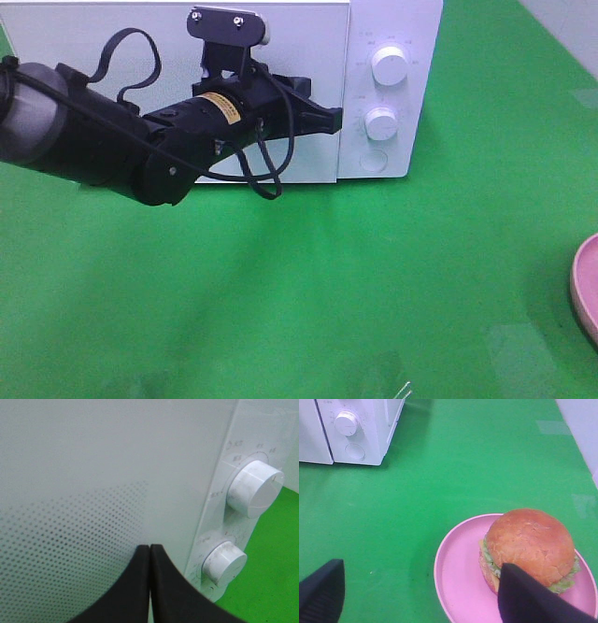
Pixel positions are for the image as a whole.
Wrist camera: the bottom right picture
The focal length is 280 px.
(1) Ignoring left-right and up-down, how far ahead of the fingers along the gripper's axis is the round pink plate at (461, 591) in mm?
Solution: About 207 mm.
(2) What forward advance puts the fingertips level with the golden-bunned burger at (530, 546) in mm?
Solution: About 173 mm.
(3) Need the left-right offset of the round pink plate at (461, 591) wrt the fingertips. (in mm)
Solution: 47 mm right.
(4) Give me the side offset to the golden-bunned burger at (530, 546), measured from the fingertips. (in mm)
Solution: 114 mm right.
